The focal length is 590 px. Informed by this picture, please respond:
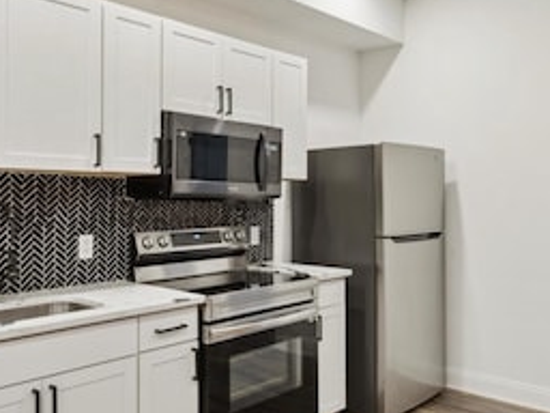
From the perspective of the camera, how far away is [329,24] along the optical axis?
4.01 meters

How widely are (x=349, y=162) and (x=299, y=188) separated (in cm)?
48

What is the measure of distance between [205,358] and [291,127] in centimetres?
155

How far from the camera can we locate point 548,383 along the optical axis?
3722 millimetres

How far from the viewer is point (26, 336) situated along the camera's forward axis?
2155 millimetres

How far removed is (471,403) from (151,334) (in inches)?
95.9

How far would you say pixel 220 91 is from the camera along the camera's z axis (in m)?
3.21

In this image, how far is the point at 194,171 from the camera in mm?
3033

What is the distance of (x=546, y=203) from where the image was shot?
3737 mm

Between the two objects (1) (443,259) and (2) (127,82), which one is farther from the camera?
(1) (443,259)

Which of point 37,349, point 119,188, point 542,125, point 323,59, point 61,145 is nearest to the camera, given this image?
point 37,349

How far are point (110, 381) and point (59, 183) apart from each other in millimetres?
1020

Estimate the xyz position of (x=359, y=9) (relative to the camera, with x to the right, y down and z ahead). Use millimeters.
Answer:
(593, -1346, 4028)

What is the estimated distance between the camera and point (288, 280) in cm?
335

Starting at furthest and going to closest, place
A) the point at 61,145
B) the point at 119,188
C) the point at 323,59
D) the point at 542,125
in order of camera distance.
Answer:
the point at 323,59 → the point at 542,125 → the point at 119,188 → the point at 61,145

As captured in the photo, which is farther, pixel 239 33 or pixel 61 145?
pixel 239 33

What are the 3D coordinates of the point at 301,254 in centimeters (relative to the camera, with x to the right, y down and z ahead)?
(20, 33, 407)

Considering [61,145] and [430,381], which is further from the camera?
[430,381]

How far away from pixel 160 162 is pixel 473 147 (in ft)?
7.47

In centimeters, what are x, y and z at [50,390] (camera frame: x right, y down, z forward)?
(-81, 67, 222)

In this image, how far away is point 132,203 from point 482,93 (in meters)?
2.47

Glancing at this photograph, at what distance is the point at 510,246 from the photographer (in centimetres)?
391

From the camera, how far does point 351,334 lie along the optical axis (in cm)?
379
